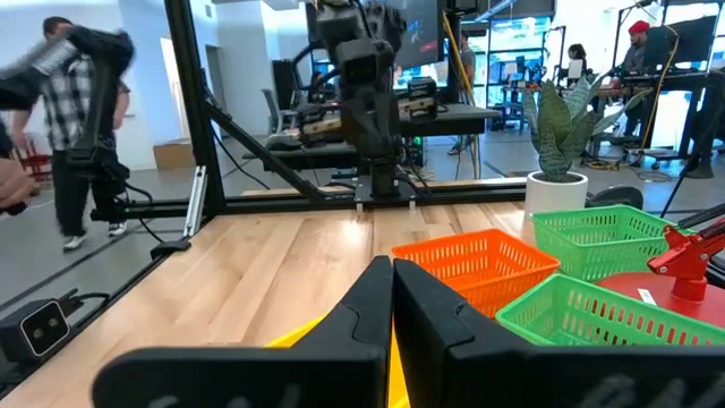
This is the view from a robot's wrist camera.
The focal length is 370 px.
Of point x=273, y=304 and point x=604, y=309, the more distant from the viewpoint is point x=273, y=304.
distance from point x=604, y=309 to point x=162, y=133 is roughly 4.4 metres
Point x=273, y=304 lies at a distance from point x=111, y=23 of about 4.4 metres.
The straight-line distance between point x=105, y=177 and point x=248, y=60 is 4.0 metres.
